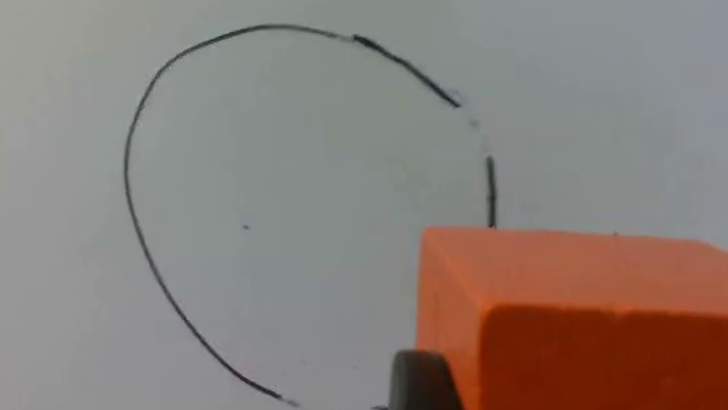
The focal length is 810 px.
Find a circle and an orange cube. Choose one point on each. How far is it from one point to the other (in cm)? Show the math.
Circle: at (304, 212), depth ≈ 29.4 cm
Orange cube: at (596, 357), depth ≈ 9.0 cm
Difference across the image ≈ 3.4 cm
Depth difference = 29.4 - 9.0 = 20.4 cm
Total distance = √(difference across the image² + depth difference²) = √(3.4² + 20.4²) = 20.7 cm
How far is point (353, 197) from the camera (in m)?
0.293
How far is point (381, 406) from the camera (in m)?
0.288
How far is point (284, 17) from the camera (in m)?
0.300
